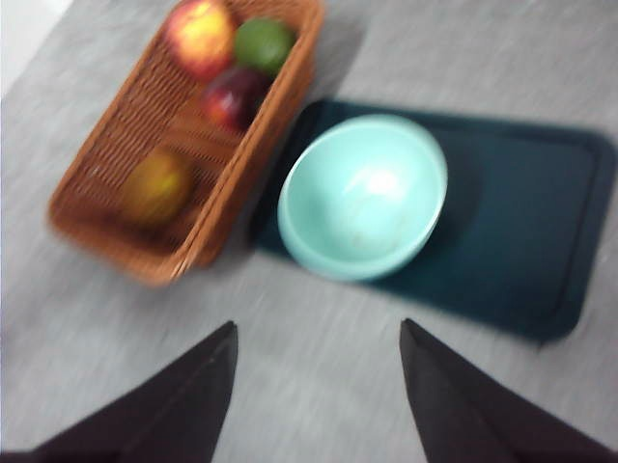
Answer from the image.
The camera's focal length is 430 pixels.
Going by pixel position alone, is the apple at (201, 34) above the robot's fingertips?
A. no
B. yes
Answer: B.
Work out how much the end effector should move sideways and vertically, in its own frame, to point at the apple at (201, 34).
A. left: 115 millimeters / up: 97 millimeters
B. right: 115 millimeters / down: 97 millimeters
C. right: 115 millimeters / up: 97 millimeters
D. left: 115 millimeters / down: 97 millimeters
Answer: A.
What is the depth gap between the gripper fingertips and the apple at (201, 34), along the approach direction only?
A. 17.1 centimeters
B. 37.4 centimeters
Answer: B.
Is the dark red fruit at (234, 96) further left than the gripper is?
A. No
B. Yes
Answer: B.
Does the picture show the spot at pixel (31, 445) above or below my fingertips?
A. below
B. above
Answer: A.
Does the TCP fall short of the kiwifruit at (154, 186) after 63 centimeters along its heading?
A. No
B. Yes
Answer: A.
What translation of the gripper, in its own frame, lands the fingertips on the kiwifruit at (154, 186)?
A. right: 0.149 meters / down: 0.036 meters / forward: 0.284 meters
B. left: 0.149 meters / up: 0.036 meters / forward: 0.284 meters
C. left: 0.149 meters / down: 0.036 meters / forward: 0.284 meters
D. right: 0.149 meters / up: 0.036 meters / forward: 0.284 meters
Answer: C.
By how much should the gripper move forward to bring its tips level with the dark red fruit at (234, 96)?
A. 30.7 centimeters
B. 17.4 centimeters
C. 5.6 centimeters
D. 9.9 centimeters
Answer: A.
